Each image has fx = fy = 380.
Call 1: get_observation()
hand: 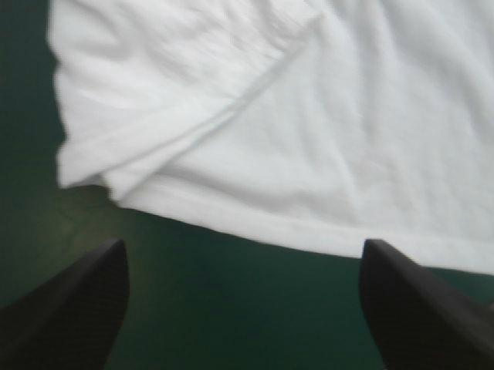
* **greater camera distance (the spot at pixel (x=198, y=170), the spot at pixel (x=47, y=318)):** The spot at pixel (x=198, y=170)
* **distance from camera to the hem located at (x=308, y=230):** 0.241m
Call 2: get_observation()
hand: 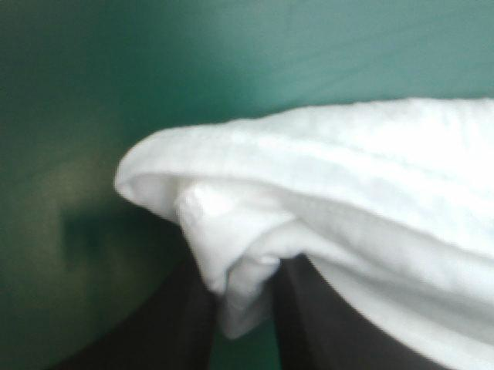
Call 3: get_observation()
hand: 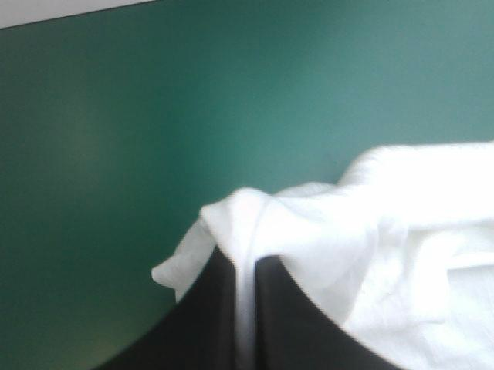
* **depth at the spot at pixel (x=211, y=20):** 0.335m
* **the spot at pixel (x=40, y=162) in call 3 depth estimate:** 0.306m
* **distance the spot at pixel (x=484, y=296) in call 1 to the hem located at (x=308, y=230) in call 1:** 0.133m
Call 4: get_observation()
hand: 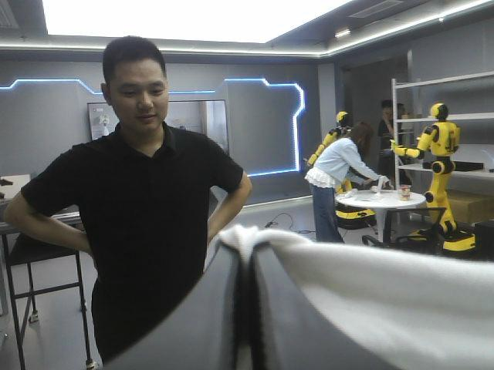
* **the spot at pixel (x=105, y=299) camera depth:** 1.011m
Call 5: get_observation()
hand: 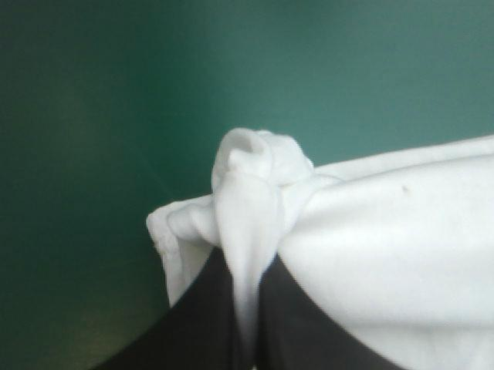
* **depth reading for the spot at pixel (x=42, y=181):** 0.189m
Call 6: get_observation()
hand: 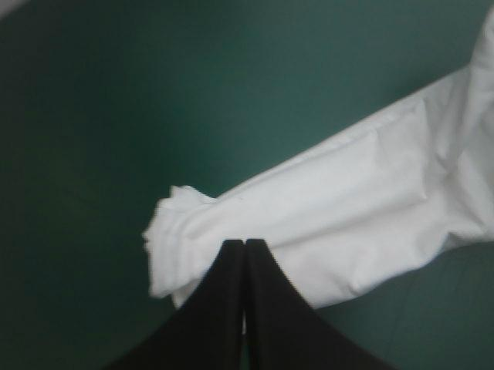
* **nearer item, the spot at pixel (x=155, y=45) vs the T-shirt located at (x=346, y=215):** The T-shirt located at (x=346, y=215)
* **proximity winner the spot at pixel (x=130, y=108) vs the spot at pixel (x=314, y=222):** The spot at pixel (x=314, y=222)
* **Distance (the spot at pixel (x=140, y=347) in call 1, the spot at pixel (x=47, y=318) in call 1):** 0.192m
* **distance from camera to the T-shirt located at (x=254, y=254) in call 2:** 0.097m
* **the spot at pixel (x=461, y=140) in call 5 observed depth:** 0.176m
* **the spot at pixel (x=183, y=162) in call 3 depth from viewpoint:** 0.297m
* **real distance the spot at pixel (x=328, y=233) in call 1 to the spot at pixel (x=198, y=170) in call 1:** 0.092m
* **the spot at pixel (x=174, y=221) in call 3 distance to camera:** 0.283m
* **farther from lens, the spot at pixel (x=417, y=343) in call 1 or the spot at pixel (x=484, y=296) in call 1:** The spot at pixel (x=484, y=296) in call 1
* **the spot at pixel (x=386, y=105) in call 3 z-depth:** 0.298m
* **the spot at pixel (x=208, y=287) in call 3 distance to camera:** 0.087m
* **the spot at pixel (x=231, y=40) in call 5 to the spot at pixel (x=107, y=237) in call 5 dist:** 0.118m
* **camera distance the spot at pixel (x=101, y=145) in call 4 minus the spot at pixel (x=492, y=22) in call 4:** -3.118m
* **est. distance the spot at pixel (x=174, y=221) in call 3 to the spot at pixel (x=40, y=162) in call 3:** 0.121m
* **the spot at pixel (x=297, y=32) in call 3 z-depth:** 0.324m
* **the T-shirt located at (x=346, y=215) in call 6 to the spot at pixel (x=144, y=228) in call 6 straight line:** 0.179m
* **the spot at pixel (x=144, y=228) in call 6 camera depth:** 0.348m
